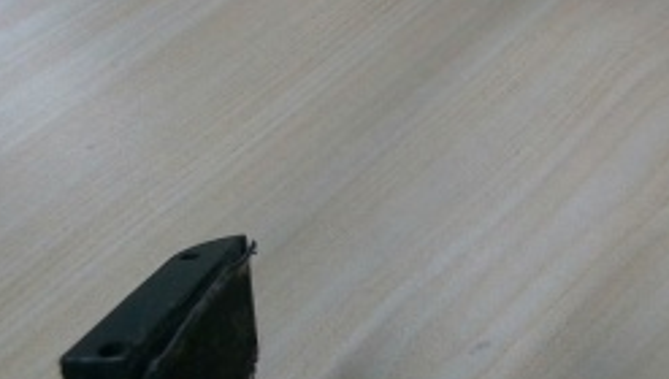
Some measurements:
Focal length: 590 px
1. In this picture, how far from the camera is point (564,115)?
143 mm
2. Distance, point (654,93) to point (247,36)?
116 mm
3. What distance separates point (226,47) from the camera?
182 mm
